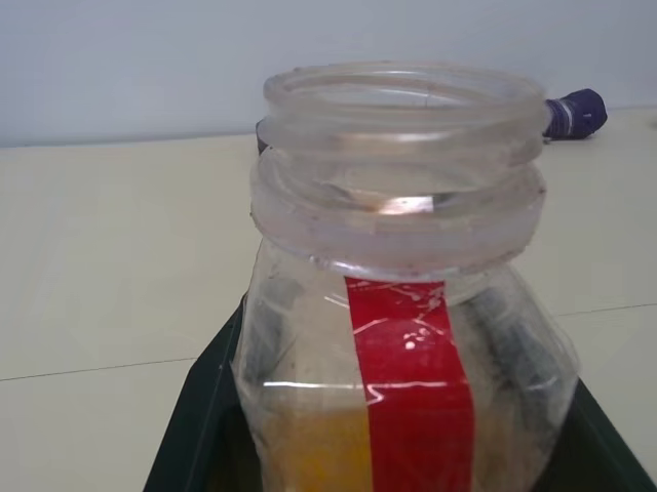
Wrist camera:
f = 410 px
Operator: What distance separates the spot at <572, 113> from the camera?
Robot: The spot at <572, 113> sits about 18 in away.
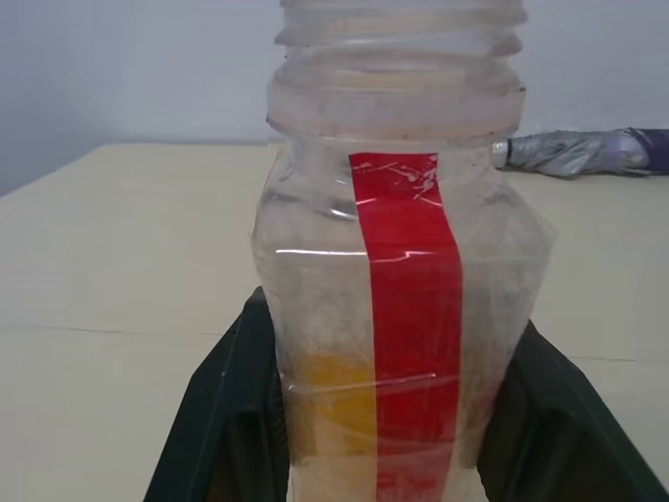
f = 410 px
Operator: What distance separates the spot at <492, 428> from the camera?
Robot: The spot at <492, 428> sits about 3 in away.
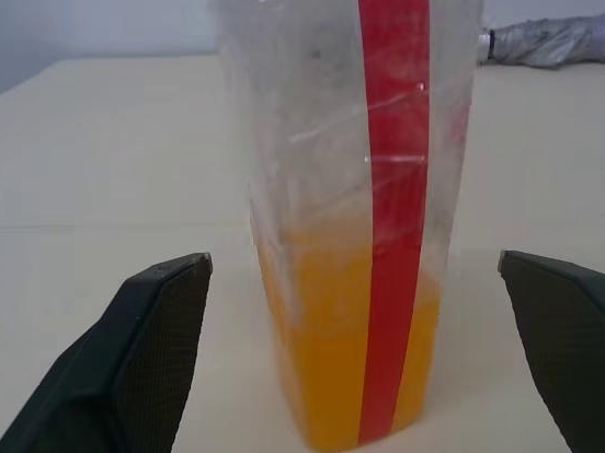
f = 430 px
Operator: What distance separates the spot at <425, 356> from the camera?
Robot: The spot at <425, 356> sits about 5 in away.
